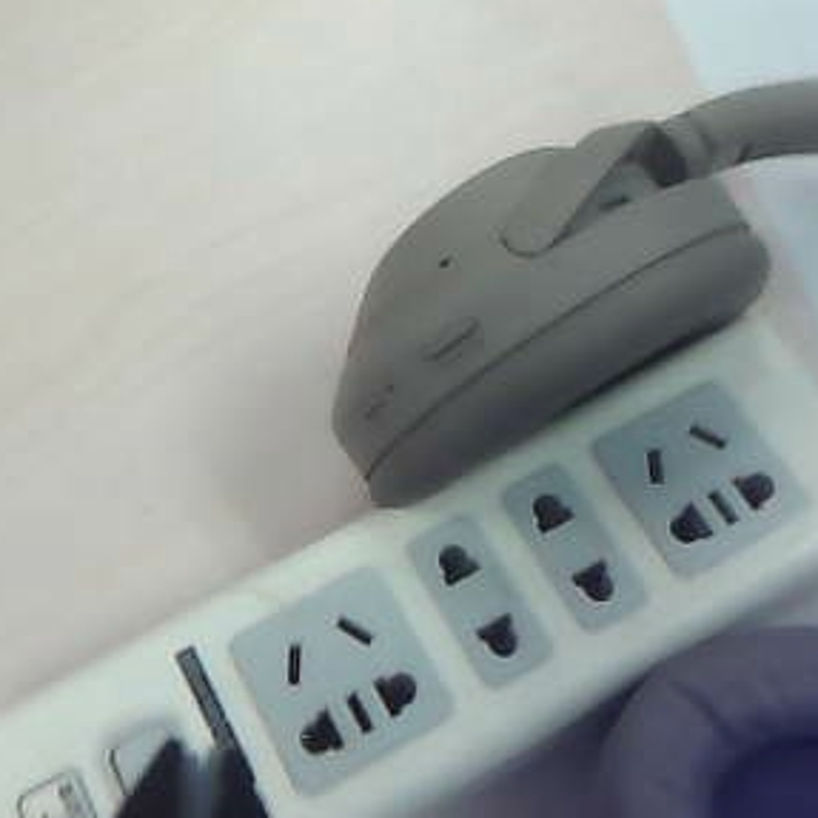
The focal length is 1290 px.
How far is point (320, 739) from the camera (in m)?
0.249
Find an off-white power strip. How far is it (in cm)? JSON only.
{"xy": [426, 645], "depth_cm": 25.7}
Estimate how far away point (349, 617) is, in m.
0.260
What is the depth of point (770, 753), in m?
0.247
